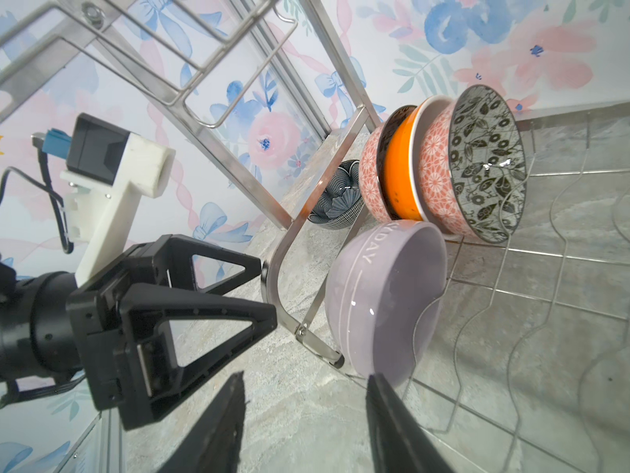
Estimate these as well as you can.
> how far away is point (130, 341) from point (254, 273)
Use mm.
120 millimeters
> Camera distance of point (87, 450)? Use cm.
50 centimeters
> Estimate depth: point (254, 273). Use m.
0.24 meters
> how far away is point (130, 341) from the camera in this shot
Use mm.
125 millimeters
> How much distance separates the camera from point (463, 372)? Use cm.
24 centimeters
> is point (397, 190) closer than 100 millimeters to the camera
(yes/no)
no
